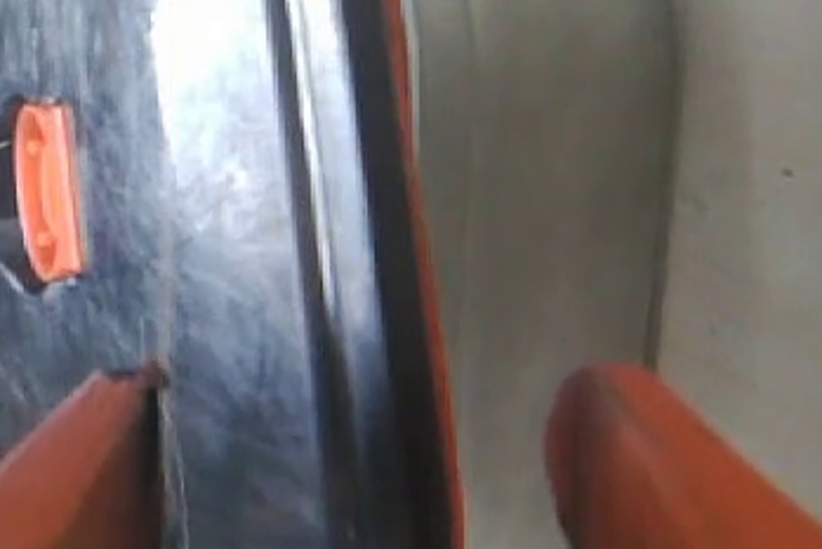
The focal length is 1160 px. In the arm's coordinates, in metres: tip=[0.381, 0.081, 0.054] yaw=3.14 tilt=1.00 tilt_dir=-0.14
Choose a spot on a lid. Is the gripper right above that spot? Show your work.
Lid: pixel (128, 3)
Spot straight below the gripper: (397, 443)
Gap right in the image ≈ -0.057 m
Gap up in the image ≈ 0.040 m
Image right, in the arm's axes = (cos(yaw), sin(yaw)) = (cos(3.14), sin(3.14)) = (-1.000, 0.002)
Image up, in the arm's axes = (-sin(yaw), cos(yaw)) = (-0.002, -1.000)
Move = gap right × image right + gap up × image up = -0.057 × (-1.000, 0.002) + 0.040 × (-0.002, -1.000) = (0.057, -0.040) m
Target = tip + move = (0.381, 0.081) + (0.057, -0.040) = (0.438, 0.041) m
Distance to move = √(0.057² + (-0.040)²) = 0.070 m
Lined up (within 0.02 m)? 0.070 ≥ 0.02, so no
